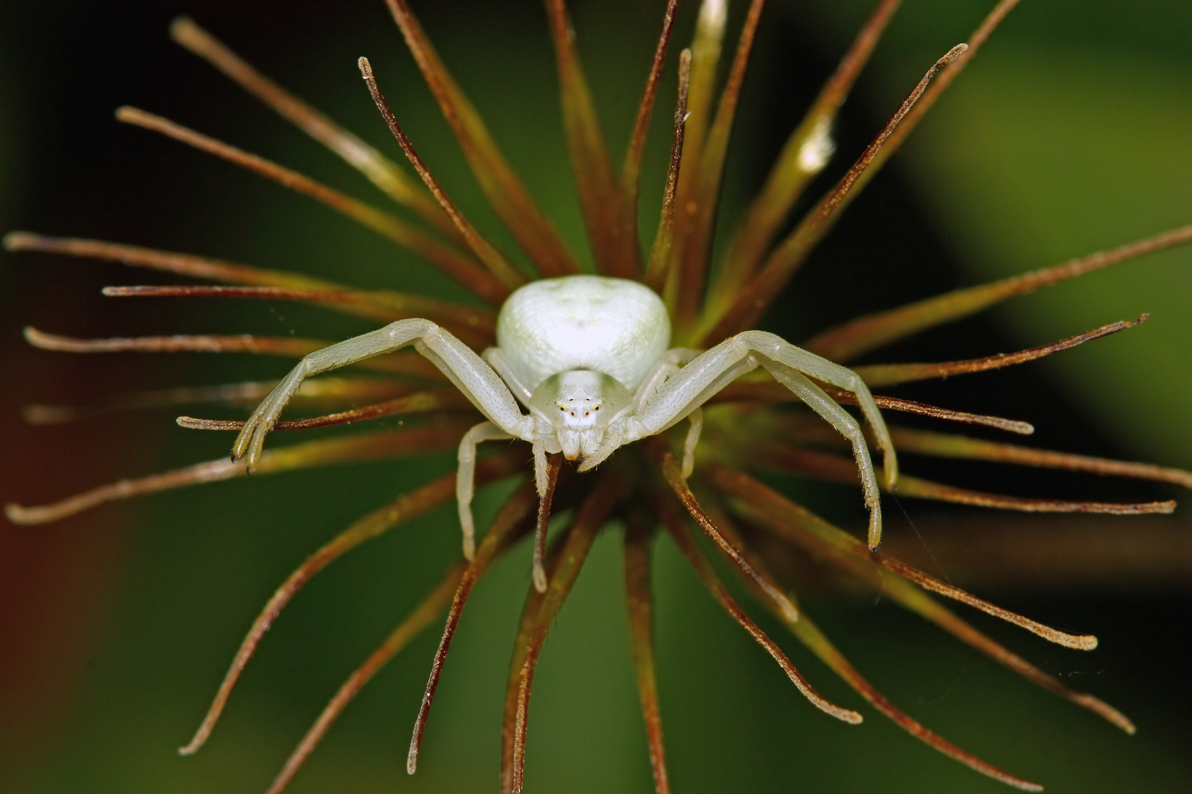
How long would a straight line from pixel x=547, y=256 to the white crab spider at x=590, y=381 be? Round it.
Straight line: 0.01 meters.
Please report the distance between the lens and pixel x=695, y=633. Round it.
Its depth is about 0.07 meters.
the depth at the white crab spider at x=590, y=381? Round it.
I'd estimate 0.06 meters.
